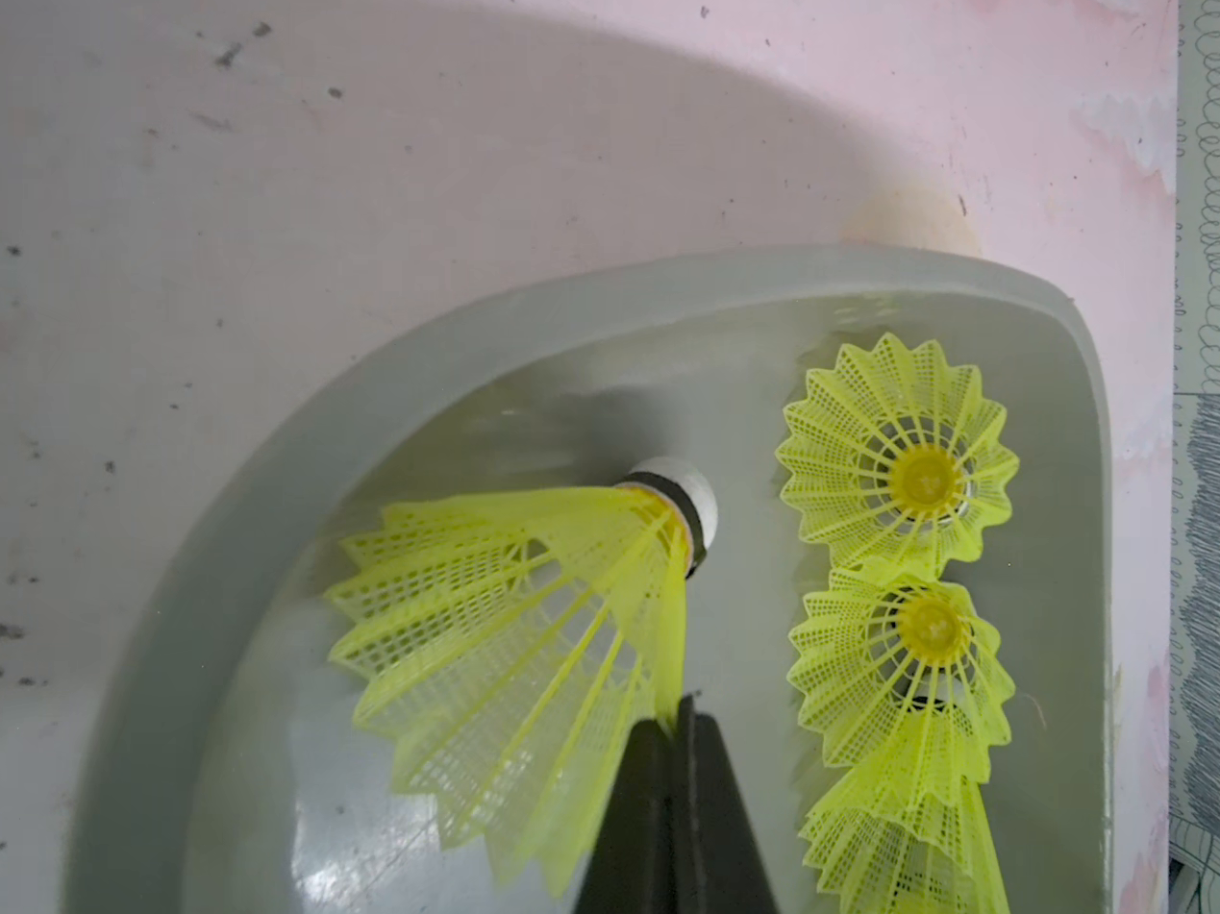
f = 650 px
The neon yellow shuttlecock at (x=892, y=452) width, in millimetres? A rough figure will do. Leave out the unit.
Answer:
62
